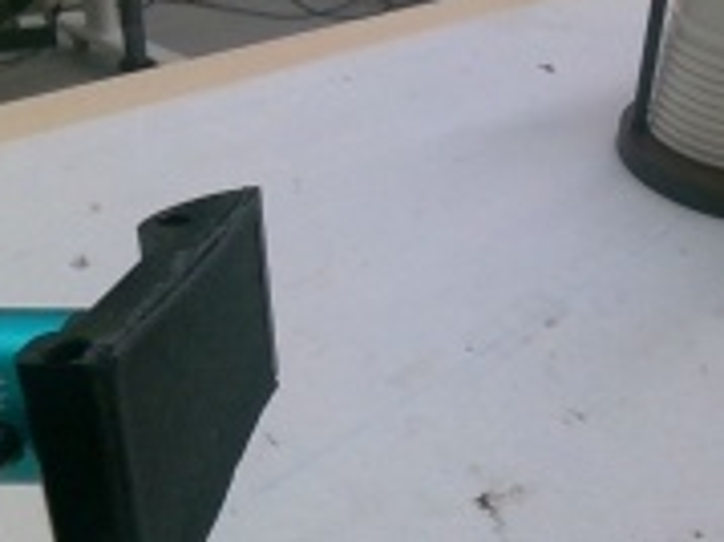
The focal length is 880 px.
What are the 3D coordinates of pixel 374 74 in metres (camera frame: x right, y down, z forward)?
(0.007, -0.095, 0.426)

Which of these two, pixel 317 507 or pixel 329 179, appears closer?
pixel 317 507

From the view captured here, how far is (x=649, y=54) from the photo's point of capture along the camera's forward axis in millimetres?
343

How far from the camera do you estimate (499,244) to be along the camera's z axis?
12.13 inches

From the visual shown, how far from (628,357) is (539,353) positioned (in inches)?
1.07

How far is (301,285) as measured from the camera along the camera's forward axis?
0.945 feet

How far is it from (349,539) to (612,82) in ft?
0.994

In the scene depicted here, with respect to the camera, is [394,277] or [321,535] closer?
[321,535]

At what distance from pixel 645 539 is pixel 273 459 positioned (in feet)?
0.307

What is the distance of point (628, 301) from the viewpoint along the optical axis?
11.10 inches

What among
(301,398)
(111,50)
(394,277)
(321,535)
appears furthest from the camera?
(111,50)

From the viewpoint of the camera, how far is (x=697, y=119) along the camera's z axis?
1.081 feet

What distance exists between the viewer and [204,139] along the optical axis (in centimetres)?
36.8

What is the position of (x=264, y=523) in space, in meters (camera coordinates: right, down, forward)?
(-0.021, 0.058, 0.212)

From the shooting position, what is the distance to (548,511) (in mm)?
212

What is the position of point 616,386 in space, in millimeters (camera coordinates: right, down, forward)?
(74, 34, 248)

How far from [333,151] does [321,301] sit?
9.9 cm

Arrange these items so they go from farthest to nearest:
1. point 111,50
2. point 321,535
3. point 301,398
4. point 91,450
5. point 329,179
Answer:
point 111,50 → point 329,179 → point 301,398 → point 321,535 → point 91,450

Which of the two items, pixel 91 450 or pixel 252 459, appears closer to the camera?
pixel 91 450

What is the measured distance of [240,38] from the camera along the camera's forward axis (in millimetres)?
2148

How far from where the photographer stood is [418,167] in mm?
353

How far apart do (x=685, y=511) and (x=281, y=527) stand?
9.8 centimetres
